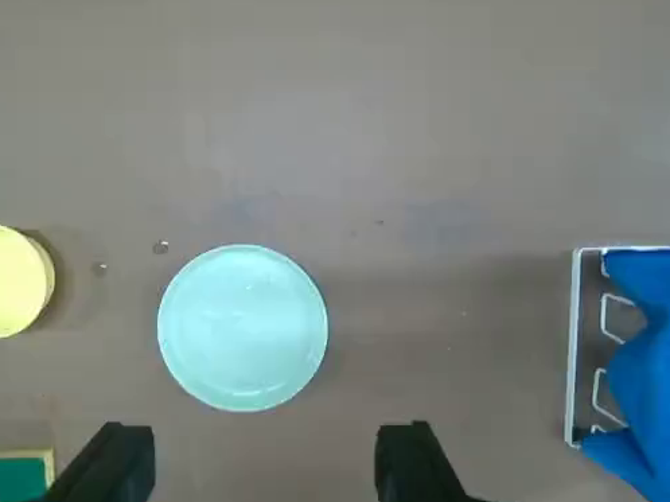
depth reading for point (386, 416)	59.1 centimeters
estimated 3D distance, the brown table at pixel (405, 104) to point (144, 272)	33.7 centimeters
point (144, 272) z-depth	56.3 centimeters
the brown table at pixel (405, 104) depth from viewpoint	56.6 centimeters
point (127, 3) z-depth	54.0 centimeters
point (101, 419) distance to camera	57.2 centimeters
